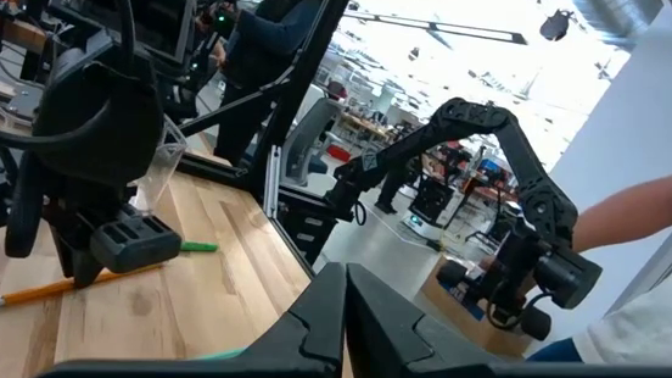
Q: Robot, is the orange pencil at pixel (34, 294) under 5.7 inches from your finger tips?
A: no
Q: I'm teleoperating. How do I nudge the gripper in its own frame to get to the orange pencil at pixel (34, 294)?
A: left 9.5 inches, down 4.6 inches and forward 7.2 inches
